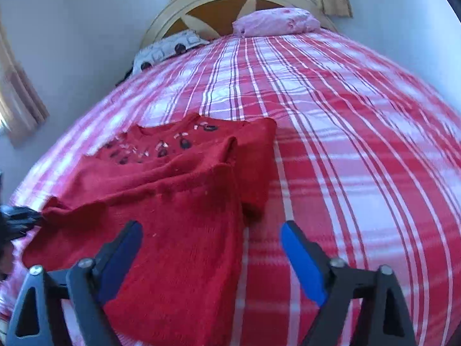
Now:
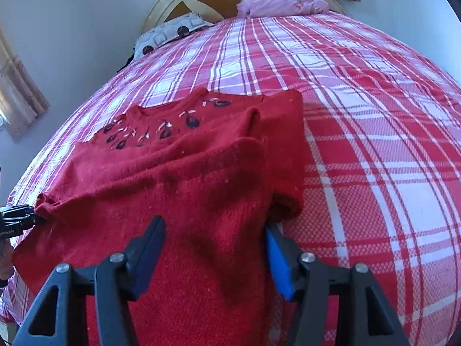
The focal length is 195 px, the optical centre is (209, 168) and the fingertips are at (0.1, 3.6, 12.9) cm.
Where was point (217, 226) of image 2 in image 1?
[200, 230]
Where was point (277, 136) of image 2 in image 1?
[249, 159]
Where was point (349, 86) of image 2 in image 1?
[322, 110]
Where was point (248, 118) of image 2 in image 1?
[227, 144]
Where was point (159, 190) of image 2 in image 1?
[158, 199]
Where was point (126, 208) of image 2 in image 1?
[132, 213]
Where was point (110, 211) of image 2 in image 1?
[118, 216]
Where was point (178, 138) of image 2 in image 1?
[173, 158]
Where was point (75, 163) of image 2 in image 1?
[82, 174]
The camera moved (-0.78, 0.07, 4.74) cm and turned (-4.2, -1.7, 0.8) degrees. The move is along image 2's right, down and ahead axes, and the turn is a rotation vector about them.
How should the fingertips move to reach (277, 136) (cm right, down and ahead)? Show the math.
Same point in image 1: (249, 159)
Lens distortion: too large to triangulate
Depth by eye ≈ 15.3 cm
Right of the camera ≈ 5.6 cm
Down from the camera ≈ -2.7 cm
From the fingertips = (right, down, depth) − fingertips = (5.6, -2.7, 15.3) − (0.1, 3.6, 12.9) = (5.5, -6.3, 2.4) cm
Would the fingertips close on that exact spot? no
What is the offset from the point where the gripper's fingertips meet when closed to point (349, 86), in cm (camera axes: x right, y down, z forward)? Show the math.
Same point in image 1: (322, 110)
Lens distortion: too large to triangulate
Depth by eye ≈ 19.3 cm
Right of the camera ≈ 18.7 cm
Down from the camera ≈ -11.0 cm
From the fingertips = (right, down, depth) − fingertips = (18.7, -11.0, 19.3) − (0.1, 3.6, 12.9) = (18.6, -14.6, 6.4) cm
Would the fingertips close on that exact spot? no
